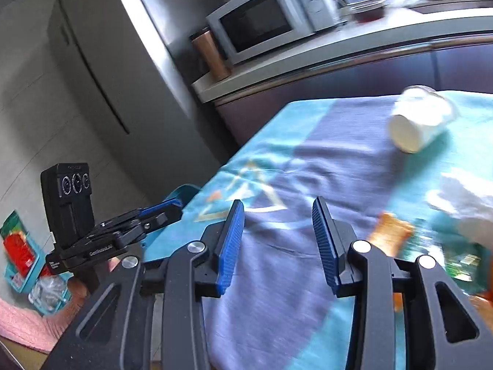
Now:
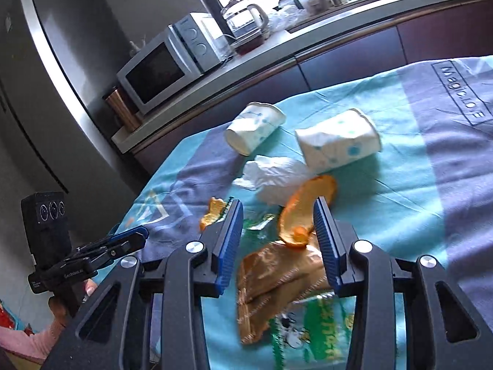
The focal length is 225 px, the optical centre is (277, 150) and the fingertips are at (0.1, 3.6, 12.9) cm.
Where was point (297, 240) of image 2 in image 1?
out of view
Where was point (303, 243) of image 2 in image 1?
out of view
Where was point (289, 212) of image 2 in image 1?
out of view
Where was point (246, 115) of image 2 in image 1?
[414, 100]
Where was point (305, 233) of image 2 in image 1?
out of view
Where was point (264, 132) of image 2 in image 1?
[438, 130]
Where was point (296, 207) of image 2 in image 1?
out of view
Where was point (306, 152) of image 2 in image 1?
out of view
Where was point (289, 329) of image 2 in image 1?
out of view
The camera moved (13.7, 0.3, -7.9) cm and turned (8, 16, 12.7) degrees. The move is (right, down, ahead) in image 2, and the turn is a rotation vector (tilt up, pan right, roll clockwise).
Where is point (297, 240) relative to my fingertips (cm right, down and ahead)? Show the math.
Same point in image 1: out of view, so can't triangulate
Depth ≈ 16.5 cm
Right of the camera ≈ 1.5 cm
Down from the camera ≈ 7.1 cm
Offset = (right, down, depth) − fingertips = (1.5, 7.1, 16.5) − (0.1, 3.6, 12.9) = (1.4, 3.5, 3.6) cm
Between the fingers? no
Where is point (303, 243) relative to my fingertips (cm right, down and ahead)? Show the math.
Same point in image 1: out of view, so can't triangulate
Depth ≈ 16.1 cm
Right of the camera ≈ 2.0 cm
Down from the camera ≈ 7.2 cm
Offset = (right, down, depth) − fingertips = (2.0, 7.2, 16.1) − (0.1, 3.6, 12.9) = (1.9, 3.6, 3.2) cm
Between the fingers? no
